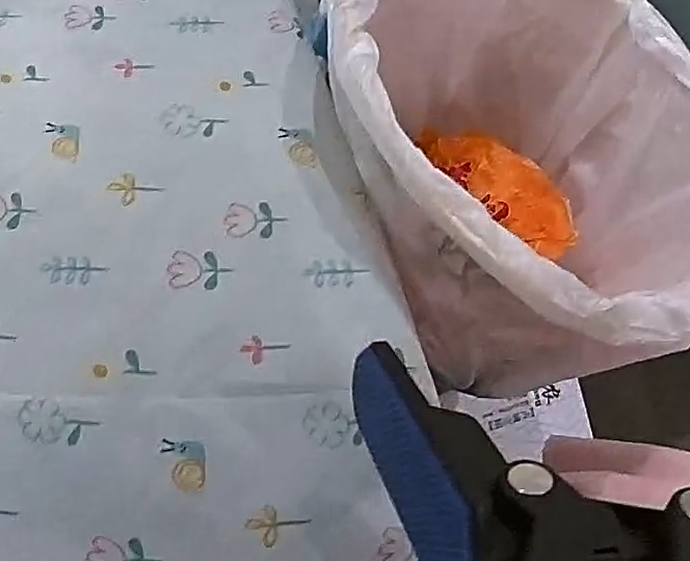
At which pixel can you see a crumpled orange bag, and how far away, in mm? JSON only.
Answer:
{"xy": [498, 183], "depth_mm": 406}

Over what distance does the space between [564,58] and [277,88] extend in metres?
0.236

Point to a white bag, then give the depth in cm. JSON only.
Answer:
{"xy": [622, 89], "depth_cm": 38.5}

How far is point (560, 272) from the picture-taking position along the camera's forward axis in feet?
0.782

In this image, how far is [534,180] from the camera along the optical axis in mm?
403

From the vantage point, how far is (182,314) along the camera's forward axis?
22.8cm

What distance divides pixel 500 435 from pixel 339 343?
0.322 metres

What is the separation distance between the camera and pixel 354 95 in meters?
0.247

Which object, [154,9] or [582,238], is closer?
[154,9]

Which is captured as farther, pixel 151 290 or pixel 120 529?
pixel 151 290

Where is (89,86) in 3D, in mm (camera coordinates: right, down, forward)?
(-109, -84, 253)

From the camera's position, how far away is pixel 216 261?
23.9cm

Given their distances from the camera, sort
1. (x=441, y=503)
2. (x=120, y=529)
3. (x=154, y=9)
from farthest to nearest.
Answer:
(x=154, y=9) > (x=120, y=529) > (x=441, y=503)

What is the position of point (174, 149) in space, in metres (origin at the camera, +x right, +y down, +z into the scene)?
(-0.070, -0.054, 0.253)

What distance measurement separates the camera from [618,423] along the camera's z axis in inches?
31.31

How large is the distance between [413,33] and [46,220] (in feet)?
0.879

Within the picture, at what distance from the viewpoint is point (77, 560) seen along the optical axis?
18.5 centimetres

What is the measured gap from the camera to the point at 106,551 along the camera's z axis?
0.622 feet

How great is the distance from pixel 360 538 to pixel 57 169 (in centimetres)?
18.3
